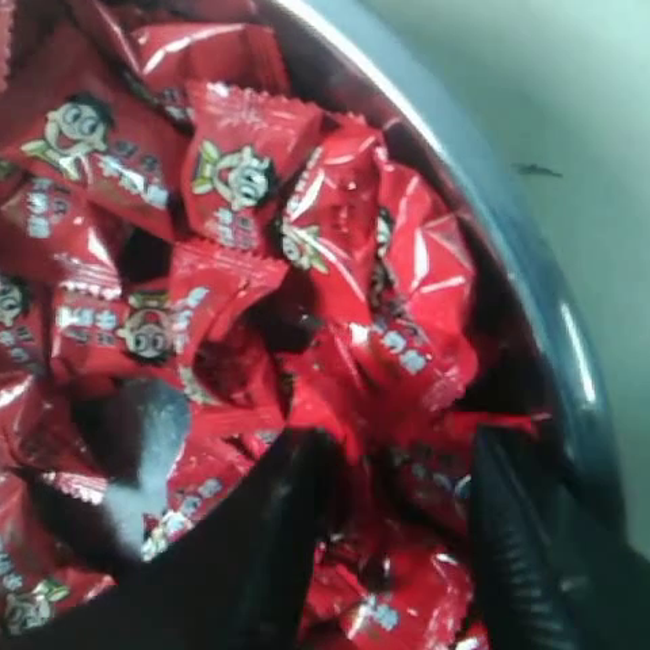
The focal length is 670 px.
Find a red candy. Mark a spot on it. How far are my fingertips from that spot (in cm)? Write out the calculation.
Where the fingertips would meet: pixel (395, 474), depth ≈ 12.0 cm
Red candy: pixel (255, 138), depth ≈ 12.7 cm
Ahead = object depth − fingertip depth = 12.7 − 12.0 = 0.7 cm
Right of the fingertips ≈ -2.7 cm
Down from the fingertips ≈ -6.2 cm
Total distance = √(ahead² + right² + down²) = √(0.7² + (-2.7)² + (-6.2)²) = 6.8 cm
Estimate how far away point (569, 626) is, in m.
0.064
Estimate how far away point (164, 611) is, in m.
0.064
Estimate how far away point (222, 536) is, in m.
0.080
